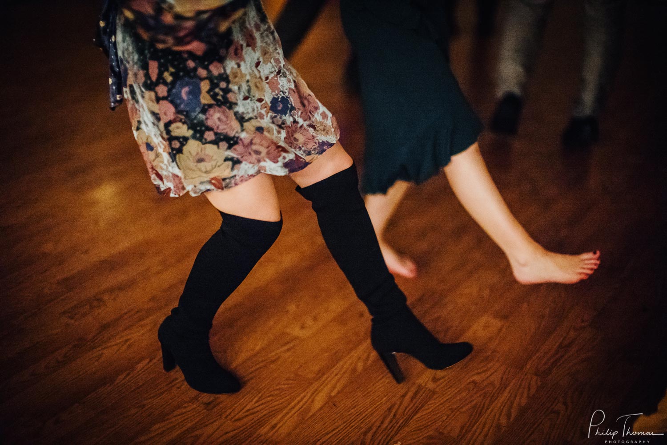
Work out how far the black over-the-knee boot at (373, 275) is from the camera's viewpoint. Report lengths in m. About 1.88 meters.
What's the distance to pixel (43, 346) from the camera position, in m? About 2.13 meters.
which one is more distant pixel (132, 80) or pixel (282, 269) Pixel (282, 269).
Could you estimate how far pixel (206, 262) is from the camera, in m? About 1.80 meters.
